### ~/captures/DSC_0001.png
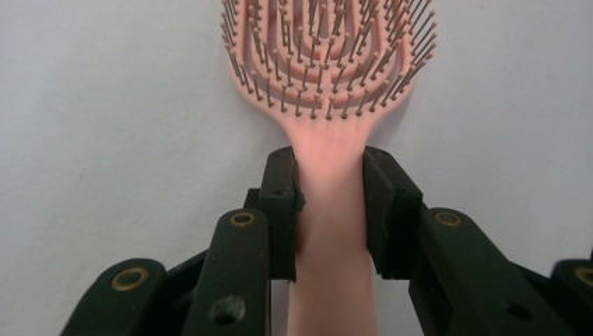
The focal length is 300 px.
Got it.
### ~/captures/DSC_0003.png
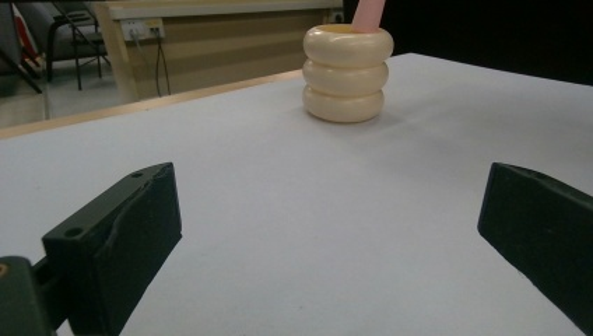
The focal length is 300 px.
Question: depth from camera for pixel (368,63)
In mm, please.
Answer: 331

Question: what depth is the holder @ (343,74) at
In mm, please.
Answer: 336

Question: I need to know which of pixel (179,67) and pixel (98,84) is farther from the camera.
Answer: pixel (98,84)

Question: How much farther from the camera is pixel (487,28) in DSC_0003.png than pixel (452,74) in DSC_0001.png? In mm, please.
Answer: 602

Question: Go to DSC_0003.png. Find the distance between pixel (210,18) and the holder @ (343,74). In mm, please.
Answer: 1391

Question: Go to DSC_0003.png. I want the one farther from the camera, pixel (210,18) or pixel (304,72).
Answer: pixel (210,18)

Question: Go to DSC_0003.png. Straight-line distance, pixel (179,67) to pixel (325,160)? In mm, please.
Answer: 1426

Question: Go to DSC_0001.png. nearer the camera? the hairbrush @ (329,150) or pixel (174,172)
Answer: hairbrush @ (329,150)

